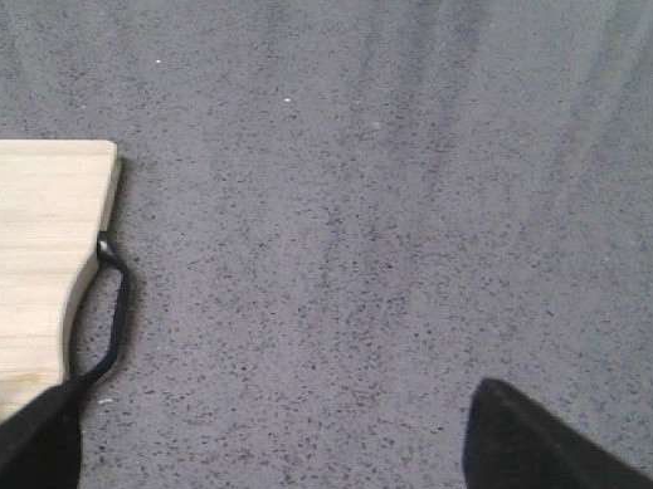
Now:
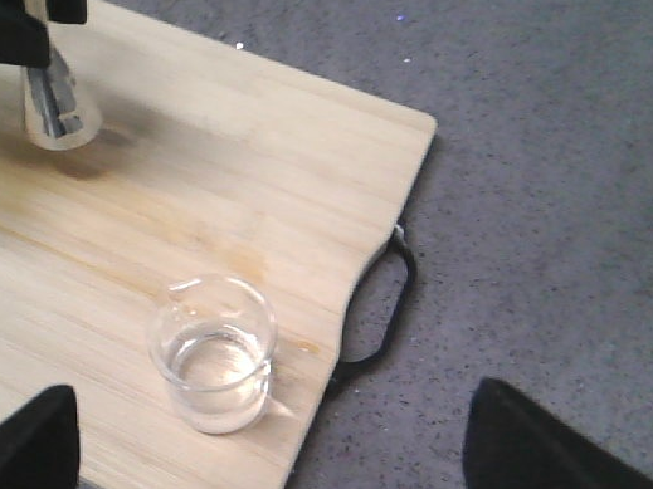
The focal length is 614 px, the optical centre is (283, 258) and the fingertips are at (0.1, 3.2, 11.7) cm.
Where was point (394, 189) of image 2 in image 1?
[88, 210]
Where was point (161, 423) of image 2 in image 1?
out of view
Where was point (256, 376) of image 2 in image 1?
out of view
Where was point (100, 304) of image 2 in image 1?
out of view
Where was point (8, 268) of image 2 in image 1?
out of view
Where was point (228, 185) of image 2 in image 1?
out of view
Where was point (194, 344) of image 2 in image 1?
out of view
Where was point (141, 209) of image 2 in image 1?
out of view
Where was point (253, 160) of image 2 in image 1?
out of view
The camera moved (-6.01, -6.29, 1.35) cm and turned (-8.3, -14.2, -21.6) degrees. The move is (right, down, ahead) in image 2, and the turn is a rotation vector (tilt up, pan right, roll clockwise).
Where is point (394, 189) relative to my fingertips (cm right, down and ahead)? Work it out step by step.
In image 1: (88, 210)
Lens distortion: small
With the camera's turn undone = (88, 210) rotated by (8.3, 14.2, 21.6) degrees = (287, 84)
Shift in x = 287 - 394 = -107 px
Pixels from centre = 287 - 283 = 4 px
Depth = (focal length × move right - pixels from centre × move ahead) / shift = (614 × (-6.01) - 4 × 1.35) / (-107) = (-3690.14 - 5.4) / (-107) = -3695.54 / (-107) = 34.5 cm
Right of the camera = (x - centre x) × depth / focal length = (394 - 283) × 34.5 / 614 = 6.2 cm
Down from the camera = (y - centre y) × depth / focal length = (189 - 258) × 34.5 / 614 = -3.9 cm
From the fingertips = (right, down, depth) - fingertips = (6.2, -3.9, 34.5) - (0.1, 3.2, 11.7) = (6.1, -7.1, 22.8) cm
Between the fingers? no
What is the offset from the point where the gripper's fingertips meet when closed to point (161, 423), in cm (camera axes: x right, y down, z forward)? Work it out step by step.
In image 1: out of view, so can't triangulate
Depth by eye ≈ 26.8 cm
Right of the camera = (x - centre x) × depth / focal length = (161 - 283) × 26.8 / 614 = -5.3 cm
Down from the camera = (y - centre y) × depth / focal length = (423 - 258) × 26.8 / 614 = 7.2 cm
From the fingertips = (right, down, depth) - fingertips = (-5.3, 7.2, 26.8) - (0.1, 3.2, 11.7) = (-5.4, 4.0, 15.1) cm
Between the fingers? no
